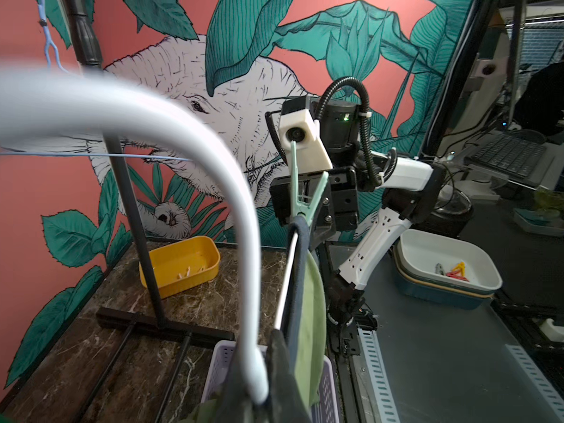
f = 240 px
* **the yellow tray at <192, 281> ↔ point <325, 222> distance:** 59 cm
* **estimated depth of the yellow tray at <192, 281>:** 72 cm
* **larger camera distance point <195, 324> or point <466, 205>:** Point <466, 205>
* **point <420, 99> distance from lens:** 71 cm
* **which farther point <453, 225> or point <445, 344>:** Point <453, 225>
* **point <503, 372> range from camera:** 65 cm
